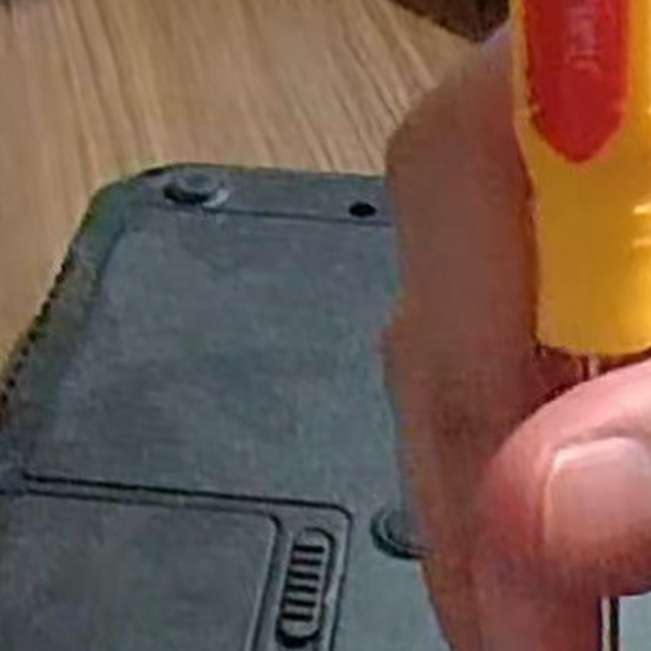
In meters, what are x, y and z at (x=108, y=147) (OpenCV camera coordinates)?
(-0.061, -0.049, 0.413)

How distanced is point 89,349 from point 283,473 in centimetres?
5.4

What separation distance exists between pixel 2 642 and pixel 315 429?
0.069 meters

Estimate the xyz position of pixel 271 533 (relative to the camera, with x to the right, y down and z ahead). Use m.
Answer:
(-0.009, 0.034, 0.235)

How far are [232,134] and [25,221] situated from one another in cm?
7.7

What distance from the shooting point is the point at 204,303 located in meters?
0.286

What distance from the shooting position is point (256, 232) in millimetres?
309

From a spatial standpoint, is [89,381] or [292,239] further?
[292,239]

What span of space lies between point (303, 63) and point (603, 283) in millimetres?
347

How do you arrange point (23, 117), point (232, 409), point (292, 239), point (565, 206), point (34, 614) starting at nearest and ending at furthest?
point (565, 206) < point (34, 614) < point (232, 409) < point (292, 239) < point (23, 117)

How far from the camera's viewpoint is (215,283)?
0.956 ft

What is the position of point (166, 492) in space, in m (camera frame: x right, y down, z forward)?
(-0.027, 0.028, 0.244)

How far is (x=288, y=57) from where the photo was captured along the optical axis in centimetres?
45.8

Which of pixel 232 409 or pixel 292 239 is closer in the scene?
pixel 232 409

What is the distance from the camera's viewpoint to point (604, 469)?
109mm

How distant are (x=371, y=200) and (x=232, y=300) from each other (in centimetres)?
5.2

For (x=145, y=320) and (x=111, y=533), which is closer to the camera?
(x=111, y=533)

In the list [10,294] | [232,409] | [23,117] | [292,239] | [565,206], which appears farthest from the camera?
[23,117]

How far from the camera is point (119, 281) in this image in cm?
29.5

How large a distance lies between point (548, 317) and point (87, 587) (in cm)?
12.7

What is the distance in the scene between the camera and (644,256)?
0.384 feet

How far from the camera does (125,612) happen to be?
221 mm

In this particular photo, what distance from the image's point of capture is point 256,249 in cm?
30.3
